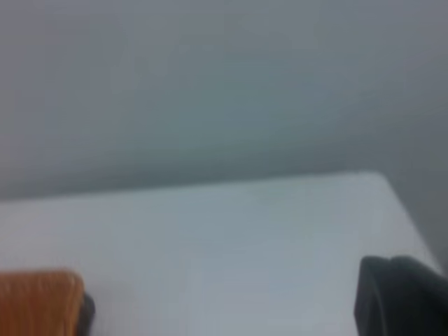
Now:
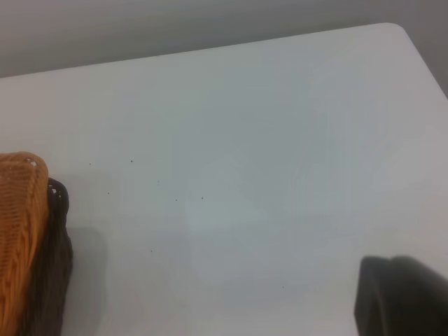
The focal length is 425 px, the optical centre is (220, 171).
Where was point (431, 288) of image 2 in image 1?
on the gripper
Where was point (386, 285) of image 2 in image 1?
on the gripper
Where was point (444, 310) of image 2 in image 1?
on the gripper
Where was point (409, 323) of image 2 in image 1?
on the gripper
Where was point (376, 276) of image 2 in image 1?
on the gripper
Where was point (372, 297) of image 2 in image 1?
on the gripper
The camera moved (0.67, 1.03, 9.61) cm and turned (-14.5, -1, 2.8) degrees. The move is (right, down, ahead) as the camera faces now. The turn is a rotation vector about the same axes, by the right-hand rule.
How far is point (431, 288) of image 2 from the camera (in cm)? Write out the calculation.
In image 1: it moves with the camera, so can't triangulate
Depth ~ 10.4 cm
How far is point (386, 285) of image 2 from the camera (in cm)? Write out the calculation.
In image 1: it moves with the camera, so can't triangulate
Depth ~ 10.5 cm
